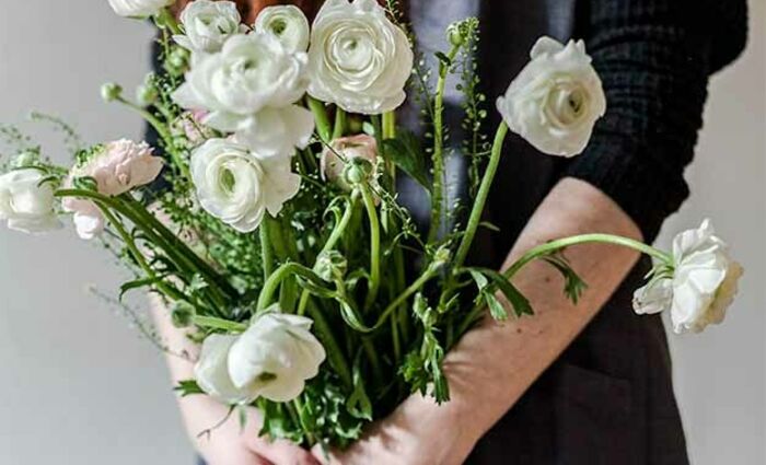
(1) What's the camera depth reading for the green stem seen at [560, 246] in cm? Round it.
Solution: about 141 cm
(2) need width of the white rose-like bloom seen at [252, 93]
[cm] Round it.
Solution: about 9 cm
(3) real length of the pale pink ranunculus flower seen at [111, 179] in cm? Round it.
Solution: about 8 cm
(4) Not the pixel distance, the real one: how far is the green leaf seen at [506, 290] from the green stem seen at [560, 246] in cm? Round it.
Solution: about 6 cm
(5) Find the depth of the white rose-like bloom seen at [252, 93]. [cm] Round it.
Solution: about 119 cm
